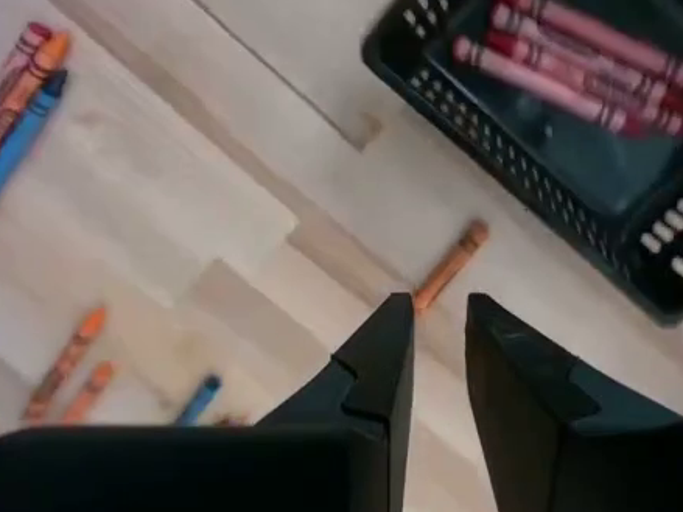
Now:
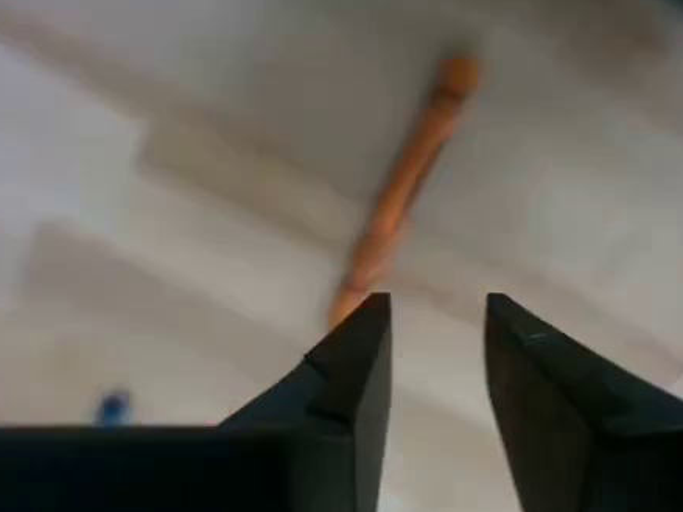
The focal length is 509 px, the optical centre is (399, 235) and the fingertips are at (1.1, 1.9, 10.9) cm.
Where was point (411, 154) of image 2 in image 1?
[443, 270]
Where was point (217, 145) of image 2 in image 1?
[335, 239]
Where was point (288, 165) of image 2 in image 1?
[373, 261]
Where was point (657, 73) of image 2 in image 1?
[579, 265]
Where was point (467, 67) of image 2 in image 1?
[483, 230]
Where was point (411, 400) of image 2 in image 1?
[429, 439]
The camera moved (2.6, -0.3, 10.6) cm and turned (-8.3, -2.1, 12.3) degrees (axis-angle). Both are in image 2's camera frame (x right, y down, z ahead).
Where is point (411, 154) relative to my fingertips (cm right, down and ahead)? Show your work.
Same point in image 1: (443, 270)
Lens distortion: small
Without the rotation = (443, 270) rotated by (8.3, 2.1, -12.3) degrees = (460, 184)
Parallax in x = 460 − 411 = 49 px
Pixels from centre = 460 − 399 = 61 px
Depth = (focal length × move right − pixels from centre × move ahead) ÷ parallax = (509 × 2.6 − 61 × 10.6) ÷ 49 = (1323.4 − 646.6) ÷ 49 = 676.8 ÷ 49 = 13.8 cm
Right of the camera = (x − centre x) × depth ÷ focal length = (411 − 399) × 13.8 ÷ 509 = 0.3 cm
Down from the camera = (y − centre y) × depth ÷ focal length = (154 − 235) × 13.8 ÷ 509 = -2.2 cm
From the fingertips = (right, down, depth) − fingertips = (0.3, -2.2, 13.8) − (1.1, 1.9, 10.9) = (-0.8, -4.1, 2.9) cm
Is that point where the fingertips would close? no
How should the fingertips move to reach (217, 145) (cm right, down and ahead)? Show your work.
Same point in image 1: (335, 239)
Lens distortion: small
Without the rotation = (335, 239) rotated by (8.3, 2.1, -12.3) degrees = (348, 177)
Parallax in x = 348 − 217 = 131 px
Pixels from centre = 348 − 399 = -51 px
Depth = (focal length × move right − pixels from centre × move ahead) ÷ parallax = (509 × 2.6 − (-51) × 10.6) ÷ 131 = (1323.4 − (-540.6)) ÷ 131 = 1864 ÷ 131 = 14.2 cm
Right of the camera = (x − centre x) × depth ÷ focal length = (217 − 399) × 14.2 ÷ 509 = -5.1 cm
Down from the camera = (y − centre y) × depth ÷ focal length = (145 − 235) × 14.2 ÷ 509 = -2.5 cm
From the fingertips = (right, down, depth) − fingertips = (-5.1, -2.5, 14.2) − (1.1, 1.9, 10.9) = (-6.2, -4.4, 3.3) cm
Is that point where the fingertips would close? no
